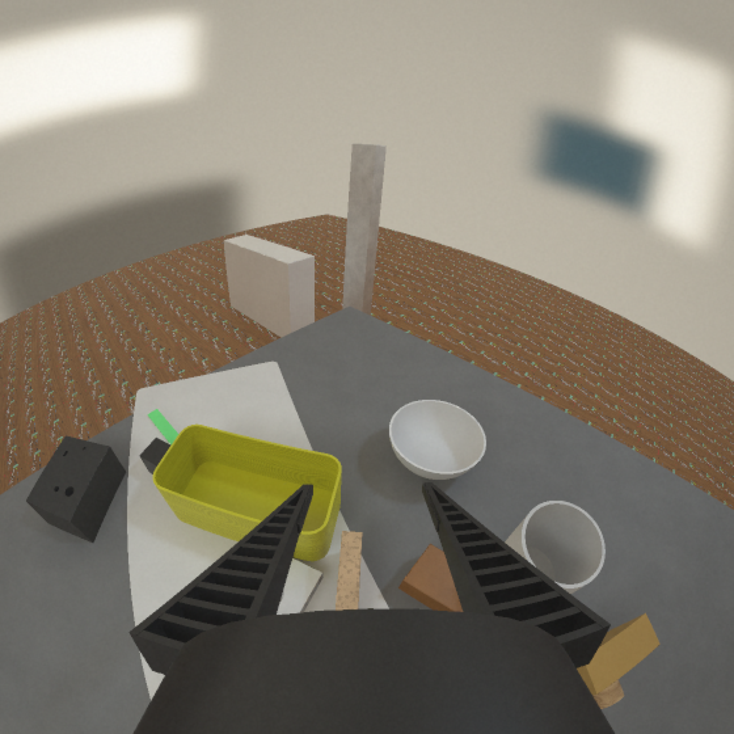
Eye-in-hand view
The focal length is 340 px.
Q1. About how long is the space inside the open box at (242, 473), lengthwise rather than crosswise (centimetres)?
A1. 19.0

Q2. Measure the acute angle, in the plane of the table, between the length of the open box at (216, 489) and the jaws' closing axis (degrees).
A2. 10

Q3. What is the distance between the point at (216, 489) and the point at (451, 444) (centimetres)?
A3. 32.0

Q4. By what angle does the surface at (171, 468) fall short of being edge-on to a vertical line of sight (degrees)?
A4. 0

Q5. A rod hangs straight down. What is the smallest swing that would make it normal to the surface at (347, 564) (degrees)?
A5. 0

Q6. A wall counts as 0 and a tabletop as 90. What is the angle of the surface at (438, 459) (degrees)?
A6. 90

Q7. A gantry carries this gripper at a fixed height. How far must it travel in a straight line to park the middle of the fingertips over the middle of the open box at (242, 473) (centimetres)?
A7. 15.0

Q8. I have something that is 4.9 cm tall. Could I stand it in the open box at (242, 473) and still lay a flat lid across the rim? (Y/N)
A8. Y

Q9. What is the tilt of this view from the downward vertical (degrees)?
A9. 53

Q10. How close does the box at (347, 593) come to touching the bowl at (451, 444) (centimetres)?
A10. 10.9

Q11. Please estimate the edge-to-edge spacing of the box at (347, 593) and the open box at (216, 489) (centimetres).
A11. 1.3

